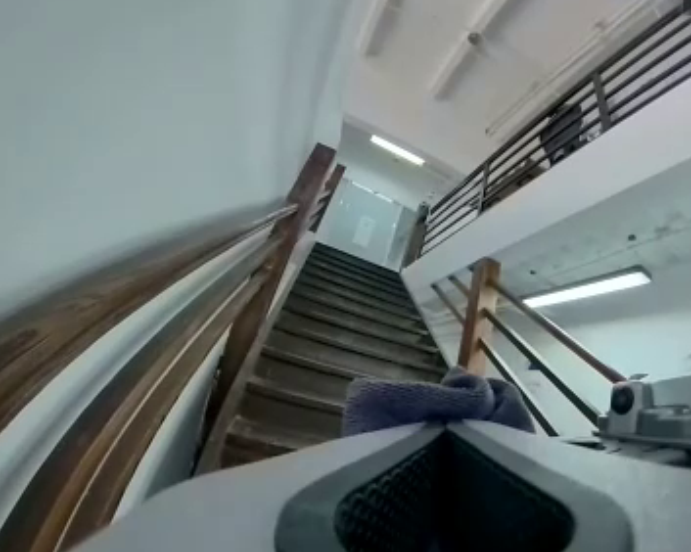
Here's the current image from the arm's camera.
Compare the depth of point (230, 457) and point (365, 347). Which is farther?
Point (365, 347) is further away.
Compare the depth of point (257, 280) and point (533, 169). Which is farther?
Point (533, 169) is further away.
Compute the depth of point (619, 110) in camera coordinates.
Close to 1.15 m.
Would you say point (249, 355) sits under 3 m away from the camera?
yes
